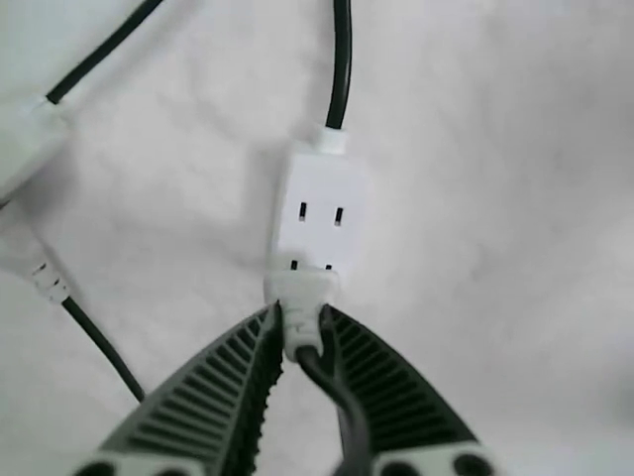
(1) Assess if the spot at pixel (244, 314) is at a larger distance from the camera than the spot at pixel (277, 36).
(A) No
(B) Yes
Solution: B
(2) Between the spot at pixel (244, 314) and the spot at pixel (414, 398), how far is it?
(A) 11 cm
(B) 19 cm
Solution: A
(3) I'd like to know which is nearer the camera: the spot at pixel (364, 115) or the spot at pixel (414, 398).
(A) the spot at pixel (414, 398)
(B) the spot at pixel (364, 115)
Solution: A
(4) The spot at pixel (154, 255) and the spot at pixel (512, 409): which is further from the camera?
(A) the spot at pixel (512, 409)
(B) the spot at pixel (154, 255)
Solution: A
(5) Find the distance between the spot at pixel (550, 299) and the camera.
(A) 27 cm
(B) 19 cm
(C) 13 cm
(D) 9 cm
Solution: B
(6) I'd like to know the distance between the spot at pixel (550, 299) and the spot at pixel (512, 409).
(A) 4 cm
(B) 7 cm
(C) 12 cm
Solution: B
